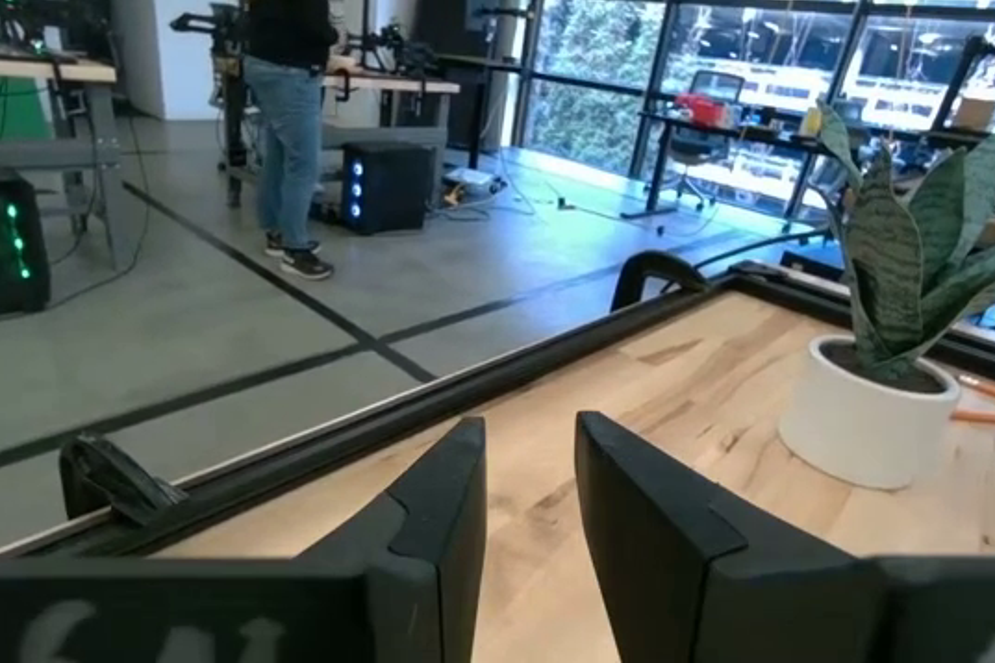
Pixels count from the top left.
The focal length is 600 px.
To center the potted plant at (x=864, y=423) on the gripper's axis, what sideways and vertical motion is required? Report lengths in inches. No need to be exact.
10 inches right and 5 inches down
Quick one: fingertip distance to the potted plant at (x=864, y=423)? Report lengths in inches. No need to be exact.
15 inches
